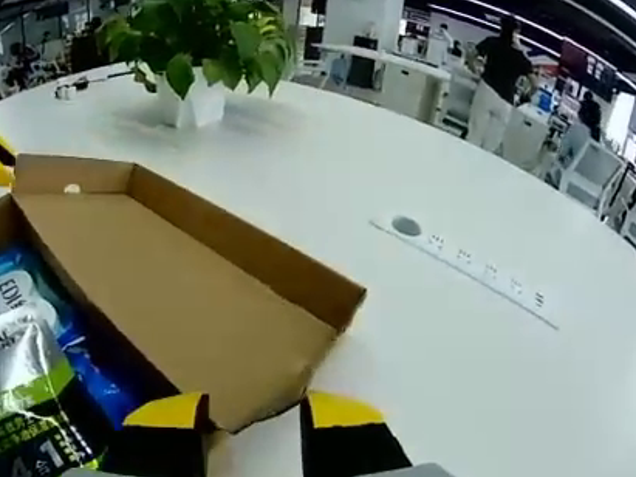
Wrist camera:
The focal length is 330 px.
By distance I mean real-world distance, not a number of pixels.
**Question:** What is the Euclidean distance between pixel (96, 247) and pixel (482, 65)? Roughly is fine.
**Answer:** The distance of pixel (96, 247) from pixel (482, 65) is about 275 cm.

**Question:** Tell me how far it is between pixel (113, 115) and pixel (107, 312). Roughly is fine.
**Answer:** In the real scene, pixel (113, 115) and pixel (107, 312) are separated by 69 cm, point to point.

**Question:** What's the camera's distance to pixel (229, 118)? Roughly is fine.
**Answer:** Along the camera's viewing axis, pixel (229, 118) is 65 cm out.

**Question:** What's the z-distance of pixel (96, 247) from the camera? Roughly is fine.
**Answer:** The depth of pixel (96, 247) is 20 cm.

**Question:** Where along the depth axis is pixel (130, 20), counting from the camera? Roughly is fine.
**Answer:** Pixel (130, 20) appears at a camera distance of 42 cm.

**Question:** From where this photo was taken, how far away is pixel (398, 144)? Roughly is fine.
**Answer:** The camera is separated from pixel (398, 144) by 67 cm.

